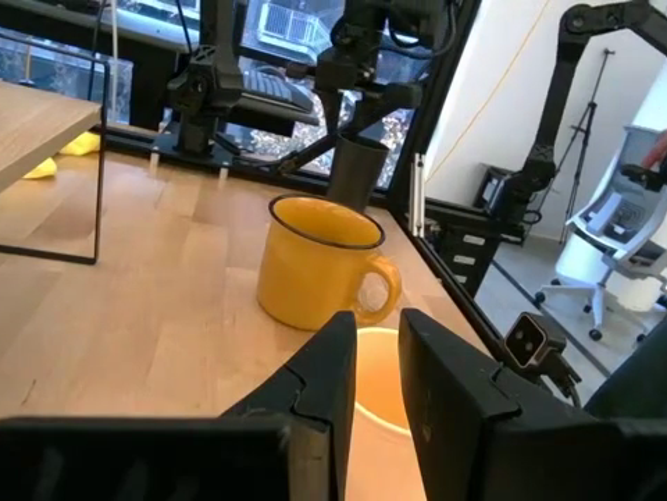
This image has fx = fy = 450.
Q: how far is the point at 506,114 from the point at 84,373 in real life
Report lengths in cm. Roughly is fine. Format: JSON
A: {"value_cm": 316}
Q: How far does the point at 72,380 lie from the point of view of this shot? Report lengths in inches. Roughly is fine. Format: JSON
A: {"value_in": 12}
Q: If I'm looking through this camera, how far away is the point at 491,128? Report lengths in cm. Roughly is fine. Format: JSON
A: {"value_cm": 304}
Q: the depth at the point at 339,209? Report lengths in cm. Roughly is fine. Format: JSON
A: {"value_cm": 46}
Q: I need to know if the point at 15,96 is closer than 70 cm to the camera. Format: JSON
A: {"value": true}
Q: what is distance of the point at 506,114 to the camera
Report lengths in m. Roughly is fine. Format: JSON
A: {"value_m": 2.99}
